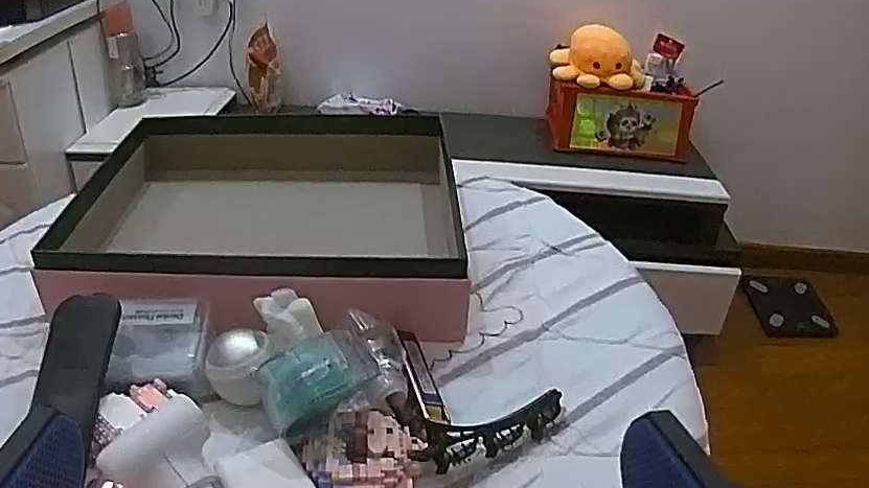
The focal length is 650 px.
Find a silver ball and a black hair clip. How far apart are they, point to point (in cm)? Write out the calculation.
Silver ball: pixel (237, 354), depth ~ 34.6 cm
Black hair clip: pixel (495, 431), depth ~ 31.1 cm
Offset across the image ~ 13.9 cm
Depth offset = 34.6 - 31.1 = 3.5 cm
Straight-line distance = sqrt(offset across the image**2 + depth offset**2) = sqrt(13.9**2 + 3.5**2) = 14.3 cm
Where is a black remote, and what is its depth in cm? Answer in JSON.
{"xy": [76, 354], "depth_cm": 33.1}
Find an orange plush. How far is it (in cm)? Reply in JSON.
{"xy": [600, 56], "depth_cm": 128.1}
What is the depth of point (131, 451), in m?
0.270
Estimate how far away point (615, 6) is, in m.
1.411
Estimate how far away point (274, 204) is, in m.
0.550
